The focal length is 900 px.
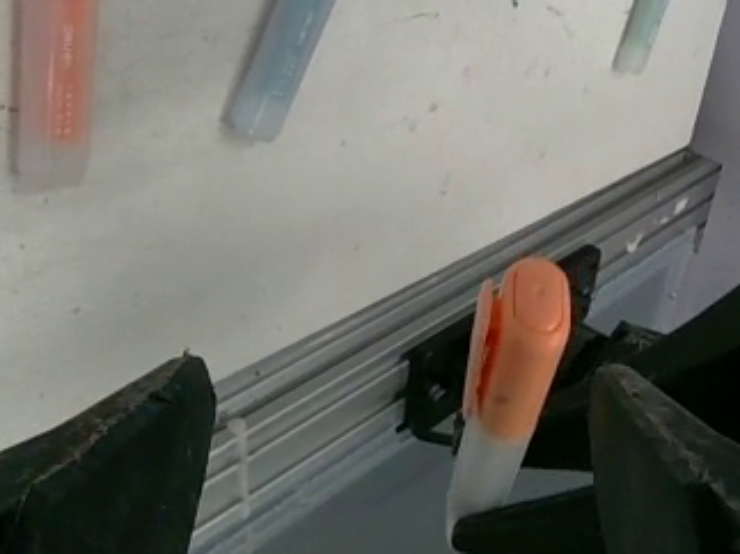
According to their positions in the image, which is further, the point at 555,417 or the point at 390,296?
the point at 390,296

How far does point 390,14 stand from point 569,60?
168mm

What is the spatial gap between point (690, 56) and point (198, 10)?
1.449 feet

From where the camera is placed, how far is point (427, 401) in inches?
22.36

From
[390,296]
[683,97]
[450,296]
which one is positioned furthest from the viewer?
[683,97]

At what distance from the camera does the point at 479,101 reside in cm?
48.6

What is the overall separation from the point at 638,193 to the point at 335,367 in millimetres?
324

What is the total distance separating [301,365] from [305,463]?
0.249 ft

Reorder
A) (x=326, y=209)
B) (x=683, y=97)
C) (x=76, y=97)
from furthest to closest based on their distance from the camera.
(x=683, y=97) > (x=326, y=209) > (x=76, y=97)

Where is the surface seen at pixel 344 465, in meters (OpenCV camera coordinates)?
(-0.015, 0.115, 0.552)

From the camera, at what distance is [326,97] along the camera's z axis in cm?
40.1

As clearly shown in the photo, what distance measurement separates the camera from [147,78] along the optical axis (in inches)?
13.07

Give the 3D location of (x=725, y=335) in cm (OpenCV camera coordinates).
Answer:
(9.0, 1.5, 22.2)

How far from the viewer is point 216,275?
0.401m

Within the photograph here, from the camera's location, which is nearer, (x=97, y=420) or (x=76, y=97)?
(x=97, y=420)

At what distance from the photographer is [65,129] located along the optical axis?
0.301m

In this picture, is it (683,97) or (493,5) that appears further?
(683,97)

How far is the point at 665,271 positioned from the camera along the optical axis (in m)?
0.812

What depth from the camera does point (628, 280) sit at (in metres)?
0.750

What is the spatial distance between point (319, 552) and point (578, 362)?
0.672 ft

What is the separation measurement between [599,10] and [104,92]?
1.072ft

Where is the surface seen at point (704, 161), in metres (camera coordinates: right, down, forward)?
(0.294, -0.102, 0.772)

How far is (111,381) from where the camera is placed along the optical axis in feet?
1.259
